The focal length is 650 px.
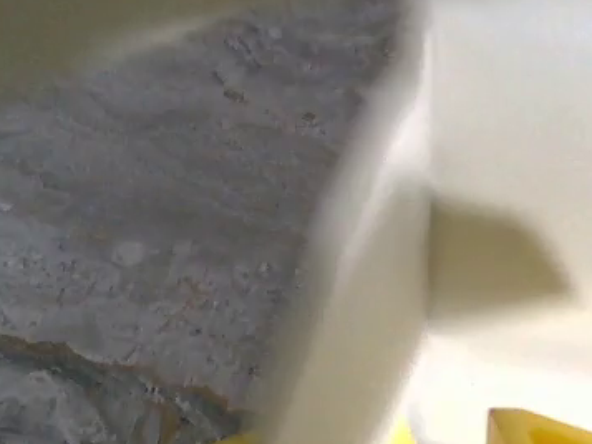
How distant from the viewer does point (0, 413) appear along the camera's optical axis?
0.628ft

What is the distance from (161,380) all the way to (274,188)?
0.077 m

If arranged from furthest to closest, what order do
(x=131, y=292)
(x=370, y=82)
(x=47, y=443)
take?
(x=370, y=82) > (x=131, y=292) > (x=47, y=443)

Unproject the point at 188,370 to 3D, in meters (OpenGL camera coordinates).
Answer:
(-0.030, -0.042, -0.193)

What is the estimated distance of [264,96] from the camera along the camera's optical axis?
0.268 meters

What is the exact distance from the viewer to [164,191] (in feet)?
0.786

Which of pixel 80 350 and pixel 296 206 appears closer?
pixel 80 350

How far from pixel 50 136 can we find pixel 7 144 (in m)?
0.016

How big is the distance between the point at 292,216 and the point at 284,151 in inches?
1.26

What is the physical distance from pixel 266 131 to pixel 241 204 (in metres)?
0.037

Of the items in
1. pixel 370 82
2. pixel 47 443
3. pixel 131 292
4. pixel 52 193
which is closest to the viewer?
pixel 47 443

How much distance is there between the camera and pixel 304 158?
0.798 feet

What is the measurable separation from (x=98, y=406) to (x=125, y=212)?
7.0cm

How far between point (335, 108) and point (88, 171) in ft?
0.311

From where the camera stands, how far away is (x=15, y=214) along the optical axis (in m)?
0.240

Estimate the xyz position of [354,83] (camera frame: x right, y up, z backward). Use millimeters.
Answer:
(24, 57, -268)

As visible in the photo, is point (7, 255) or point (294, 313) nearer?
point (294, 313)

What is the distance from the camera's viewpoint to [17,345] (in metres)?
0.205

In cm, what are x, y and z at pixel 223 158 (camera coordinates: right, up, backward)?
(-2.6, 2.4, -24.7)

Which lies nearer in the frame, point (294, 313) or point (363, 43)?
point (294, 313)

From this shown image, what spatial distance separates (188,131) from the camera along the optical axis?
0.258m

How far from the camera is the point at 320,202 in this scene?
228mm

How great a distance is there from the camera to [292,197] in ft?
0.757
